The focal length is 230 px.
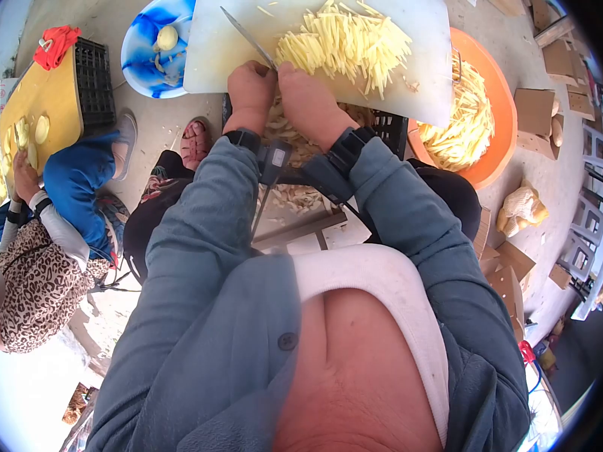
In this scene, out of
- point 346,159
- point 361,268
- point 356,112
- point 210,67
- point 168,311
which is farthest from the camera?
point 356,112

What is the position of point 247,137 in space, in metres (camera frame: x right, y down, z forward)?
(-0.069, -0.116, 0.282)

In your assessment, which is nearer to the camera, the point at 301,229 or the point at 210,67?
the point at 210,67

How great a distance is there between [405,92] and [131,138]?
78.6cm

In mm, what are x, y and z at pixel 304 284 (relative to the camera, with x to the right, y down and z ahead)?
(3, 49, 193)

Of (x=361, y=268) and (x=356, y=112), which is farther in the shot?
(x=356, y=112)

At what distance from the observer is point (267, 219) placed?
0.756m

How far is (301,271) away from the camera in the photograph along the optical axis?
0.208m

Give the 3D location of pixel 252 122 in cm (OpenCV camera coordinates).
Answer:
(-6.5, -14.1, 28.8)

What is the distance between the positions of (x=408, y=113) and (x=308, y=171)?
30.0cm

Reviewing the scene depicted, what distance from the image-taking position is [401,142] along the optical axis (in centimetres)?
43.3

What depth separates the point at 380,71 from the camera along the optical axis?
347mm

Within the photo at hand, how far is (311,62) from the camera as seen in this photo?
33.1cm

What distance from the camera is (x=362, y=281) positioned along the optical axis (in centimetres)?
19.4

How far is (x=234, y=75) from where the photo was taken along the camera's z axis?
0.291 meters

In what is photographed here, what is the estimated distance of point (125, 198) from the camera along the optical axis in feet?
2.128

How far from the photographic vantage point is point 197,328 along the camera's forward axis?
0.507 feet

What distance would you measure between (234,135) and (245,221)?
4.53 inches

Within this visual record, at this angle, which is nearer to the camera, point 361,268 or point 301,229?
point 361,268

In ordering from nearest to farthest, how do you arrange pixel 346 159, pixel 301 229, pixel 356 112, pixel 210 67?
1. pixel 346 159
2. pixel 210 67
3. pixel 356 112
4. pixel 301 229

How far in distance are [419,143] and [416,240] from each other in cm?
36.6

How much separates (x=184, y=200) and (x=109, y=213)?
60.1 cm

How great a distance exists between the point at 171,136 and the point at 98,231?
0.376 metres
